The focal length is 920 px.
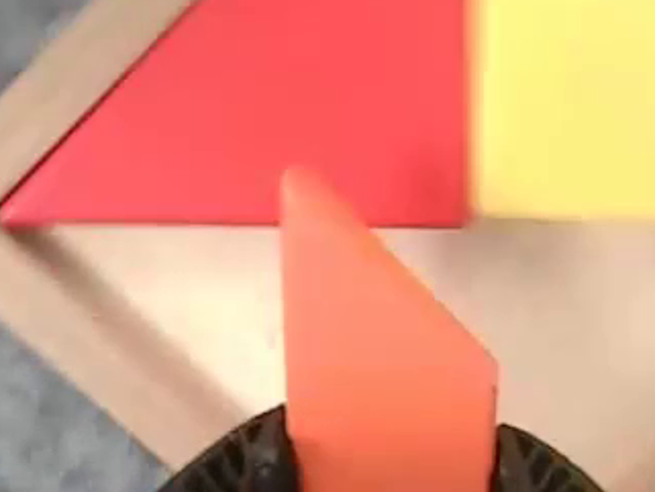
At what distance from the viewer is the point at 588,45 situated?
0.471 ft

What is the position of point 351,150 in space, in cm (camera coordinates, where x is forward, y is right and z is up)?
(14.6, 0.4, 1.5)

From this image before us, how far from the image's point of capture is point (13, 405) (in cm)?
16.2

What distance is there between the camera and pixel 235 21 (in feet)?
0.47

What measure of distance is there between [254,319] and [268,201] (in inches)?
0.86

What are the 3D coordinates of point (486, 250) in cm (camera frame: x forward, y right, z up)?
(15.6, 2.7, -0.1)

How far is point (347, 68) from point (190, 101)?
2.5 cm

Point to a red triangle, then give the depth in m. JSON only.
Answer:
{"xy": [298, 78], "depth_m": 0.144}

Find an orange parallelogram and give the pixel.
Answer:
(388, 425)

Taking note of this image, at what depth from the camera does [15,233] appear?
15.2 centimetres

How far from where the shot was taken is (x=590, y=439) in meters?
0.16

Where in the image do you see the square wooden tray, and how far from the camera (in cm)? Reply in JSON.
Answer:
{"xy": [33, 290], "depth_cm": 15.1}

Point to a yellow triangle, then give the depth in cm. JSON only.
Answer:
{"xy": [623, 56], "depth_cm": 14.4}

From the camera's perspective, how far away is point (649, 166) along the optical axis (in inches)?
5.81

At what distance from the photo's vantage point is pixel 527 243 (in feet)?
0.51

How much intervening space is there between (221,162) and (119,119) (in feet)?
0.05

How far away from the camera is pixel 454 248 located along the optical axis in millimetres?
156
